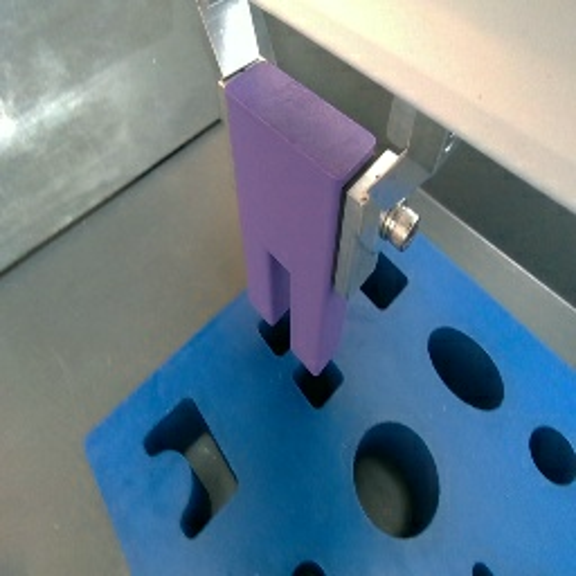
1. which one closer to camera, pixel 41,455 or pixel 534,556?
pixel 534,556
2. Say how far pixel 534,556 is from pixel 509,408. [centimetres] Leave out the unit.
5.4
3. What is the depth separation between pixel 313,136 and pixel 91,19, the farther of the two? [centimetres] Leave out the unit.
22.6
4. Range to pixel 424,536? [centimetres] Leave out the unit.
16.5
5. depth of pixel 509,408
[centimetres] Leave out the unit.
19.1
